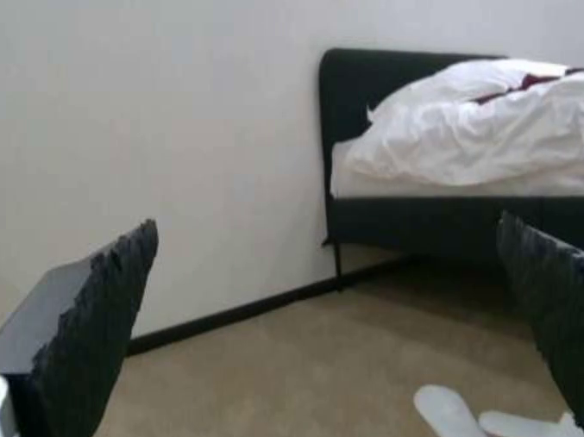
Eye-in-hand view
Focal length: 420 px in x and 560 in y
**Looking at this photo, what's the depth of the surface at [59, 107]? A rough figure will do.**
Roughly 130 centimeters.

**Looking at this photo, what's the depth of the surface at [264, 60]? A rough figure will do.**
Roughly 167 centimeters.

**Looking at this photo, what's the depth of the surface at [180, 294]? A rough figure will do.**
Roughly 150 centimeters.

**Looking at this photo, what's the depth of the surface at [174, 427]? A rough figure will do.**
Roughly 98 centimeters.

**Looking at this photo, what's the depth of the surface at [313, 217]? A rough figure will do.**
Roughly 181 centimeters.

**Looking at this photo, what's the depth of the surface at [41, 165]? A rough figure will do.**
Roughly 127 centimeters.

